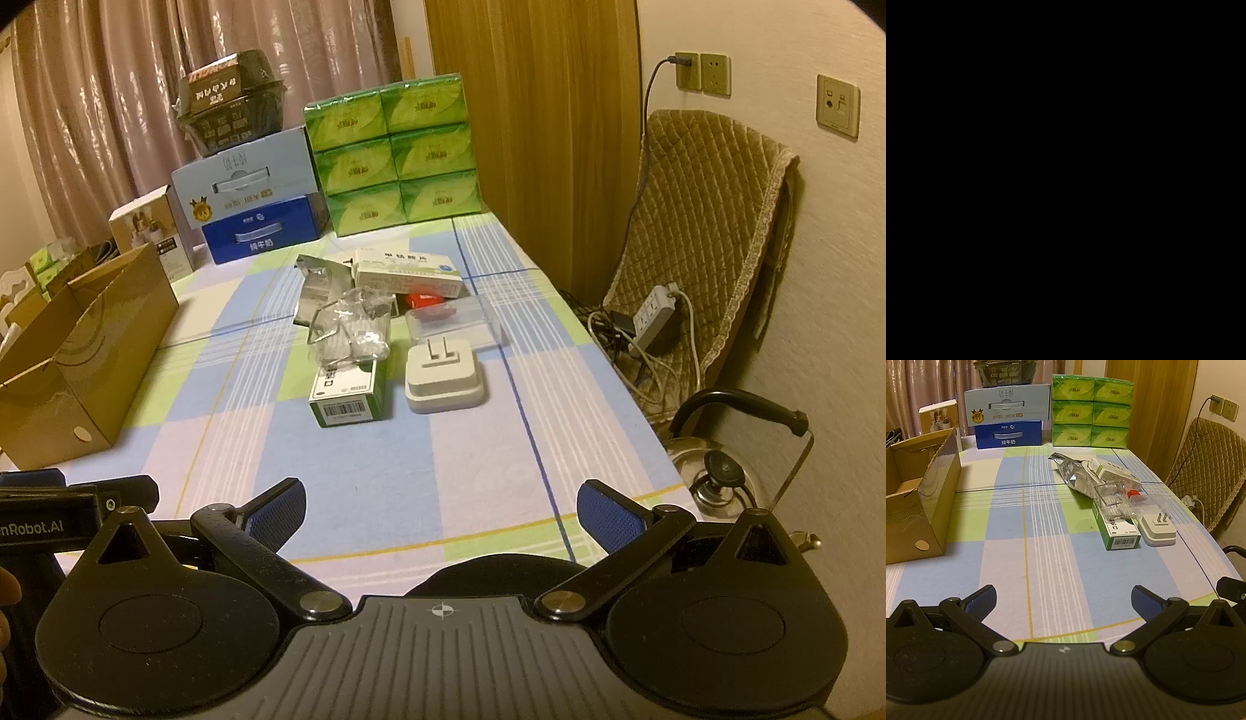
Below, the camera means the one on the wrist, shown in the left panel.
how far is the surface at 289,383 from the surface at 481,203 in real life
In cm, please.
47
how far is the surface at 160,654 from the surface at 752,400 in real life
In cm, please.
46
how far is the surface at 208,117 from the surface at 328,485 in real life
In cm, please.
67
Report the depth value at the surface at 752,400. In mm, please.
331
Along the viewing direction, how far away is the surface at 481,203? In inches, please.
27
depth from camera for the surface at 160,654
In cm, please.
4
